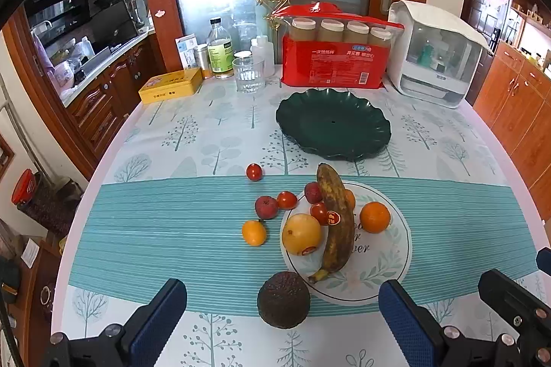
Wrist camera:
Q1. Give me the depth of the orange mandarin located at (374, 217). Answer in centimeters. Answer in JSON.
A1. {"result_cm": 31.1}

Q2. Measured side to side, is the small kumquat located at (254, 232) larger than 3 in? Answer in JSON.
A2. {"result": false}

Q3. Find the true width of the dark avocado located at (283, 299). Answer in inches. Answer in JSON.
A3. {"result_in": 2.3}

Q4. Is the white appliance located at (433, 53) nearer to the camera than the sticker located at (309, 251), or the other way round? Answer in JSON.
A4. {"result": "sticker"}

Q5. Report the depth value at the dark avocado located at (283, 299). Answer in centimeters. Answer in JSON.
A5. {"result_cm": 23.7}

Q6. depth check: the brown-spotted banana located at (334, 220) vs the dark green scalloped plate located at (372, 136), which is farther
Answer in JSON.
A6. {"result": "dark green scalloped plate"}

